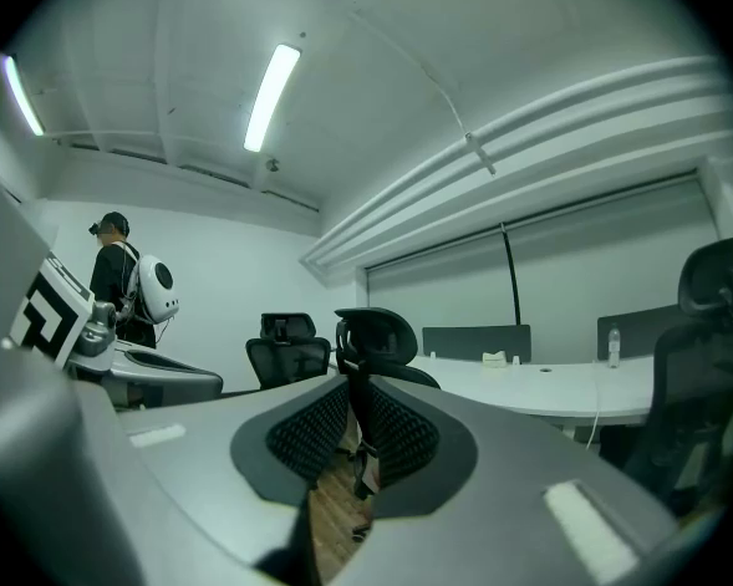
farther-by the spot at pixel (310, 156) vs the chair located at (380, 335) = 1.62 m
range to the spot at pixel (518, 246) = 1.18 m
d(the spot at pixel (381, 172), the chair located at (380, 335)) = 2.17 m
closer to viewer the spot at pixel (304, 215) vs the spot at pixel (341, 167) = The spot at pixel (341, 167)
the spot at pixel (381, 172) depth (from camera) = 2.01 m
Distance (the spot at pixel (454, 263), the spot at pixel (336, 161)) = 2.05 m
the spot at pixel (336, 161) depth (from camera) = 2.23 m
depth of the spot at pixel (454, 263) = 1.60 m
